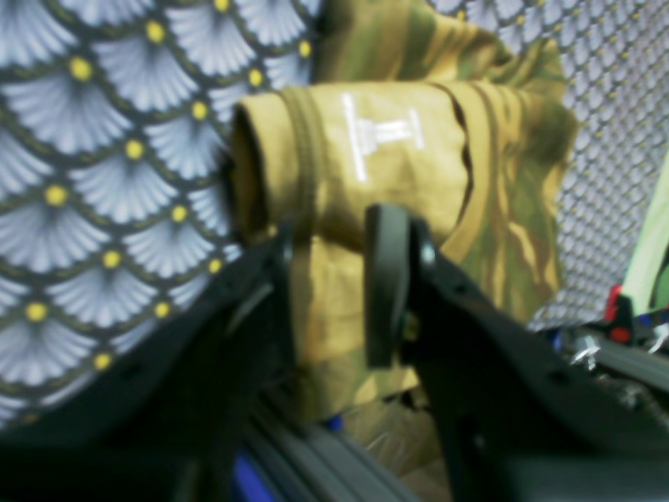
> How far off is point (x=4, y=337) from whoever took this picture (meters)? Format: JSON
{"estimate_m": 0.123}
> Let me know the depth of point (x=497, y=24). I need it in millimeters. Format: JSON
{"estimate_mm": 241}
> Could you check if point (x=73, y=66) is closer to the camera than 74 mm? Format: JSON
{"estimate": false}
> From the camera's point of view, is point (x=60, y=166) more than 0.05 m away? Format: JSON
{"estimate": true}
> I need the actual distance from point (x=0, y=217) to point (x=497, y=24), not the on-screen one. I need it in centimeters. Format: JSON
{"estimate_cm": 27.7}
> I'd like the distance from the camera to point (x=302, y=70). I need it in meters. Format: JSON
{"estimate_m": 0.167}
